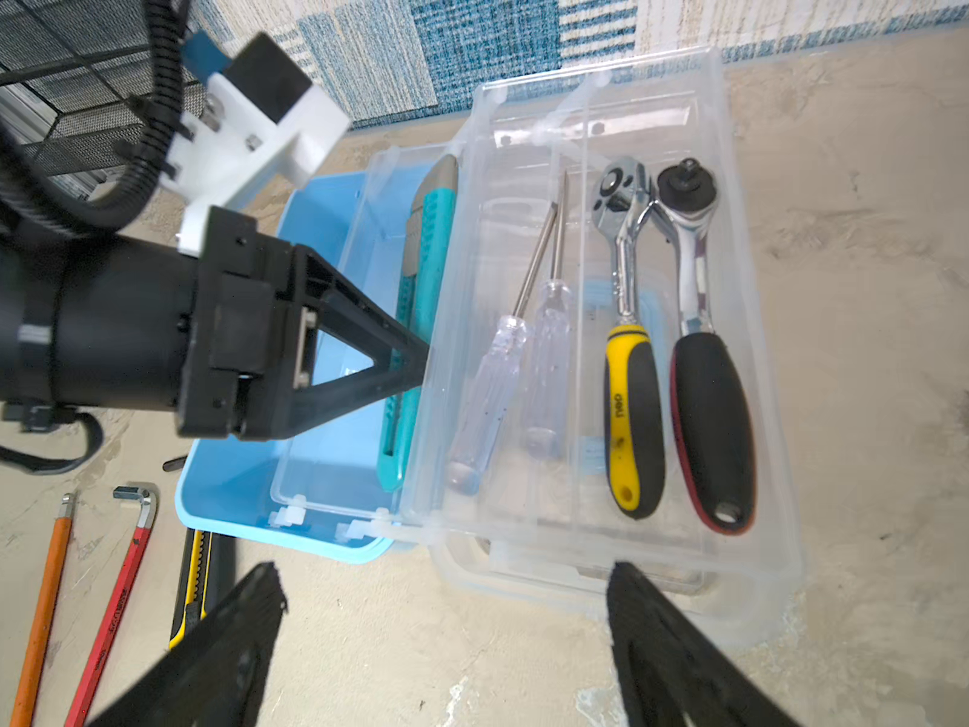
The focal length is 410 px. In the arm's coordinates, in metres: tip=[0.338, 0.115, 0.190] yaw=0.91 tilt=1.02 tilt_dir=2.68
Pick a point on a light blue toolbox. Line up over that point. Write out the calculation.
Light blue toolbox: at (228, 479)
Spot straight below the gripper: (533, 602)
Offset right in the image ≈ -0.198 m
Offset up in the image ≈ 0.073 m
Image right, in the arm's axes = (cos(yaw), sin(yaw)) = (cos(0.91), sin(0.91)) = (0.614, 0.790)
Image up, in the arm's axes = (-sin(yaw), cos(yaw)) = (-0.790, 0.614)
Move = offset right · image right + offset up · image up = -0.198 · (0.614, 0.790) + 0.073 · (-0.790, 0.614) = (-0.179, -0.112) m
Target = tip + move = (0.338, 0.115) + (-0.179, -0.112) = (0.159, 0.003) m
Length of the move = √((-0.179)² + (-0.112)²) = 0.211 m
Lined up before the move (within 0.02 m)? 0.211 ≥ 0.02, so no
